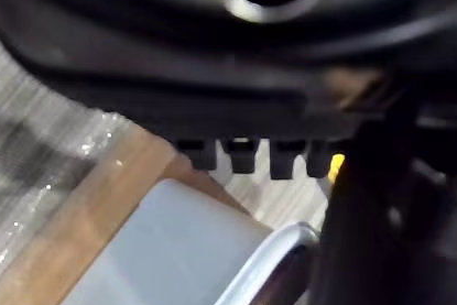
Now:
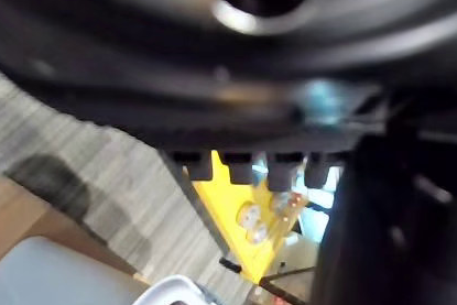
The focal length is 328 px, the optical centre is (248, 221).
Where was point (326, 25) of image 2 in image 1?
moved
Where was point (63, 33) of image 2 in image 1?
on the gripper
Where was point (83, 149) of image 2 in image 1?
hidden
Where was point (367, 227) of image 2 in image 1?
on the gripper
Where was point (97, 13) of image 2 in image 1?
on the gripper
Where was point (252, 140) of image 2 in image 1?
on the gripper
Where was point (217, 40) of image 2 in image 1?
moved
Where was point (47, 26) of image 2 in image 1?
on the gripper
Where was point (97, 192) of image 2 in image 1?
hidden
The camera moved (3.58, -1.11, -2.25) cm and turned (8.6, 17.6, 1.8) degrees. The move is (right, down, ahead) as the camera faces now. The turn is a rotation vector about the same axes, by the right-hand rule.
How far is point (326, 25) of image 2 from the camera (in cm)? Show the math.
Same point in image 1: it moved, so can't triangulate
Estimated depth ~ 4.3 cm
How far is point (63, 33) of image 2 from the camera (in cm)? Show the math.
Same point in image 1: it moves with the camera, so can't triangulate
Estimated depth ~ 4.3 cm
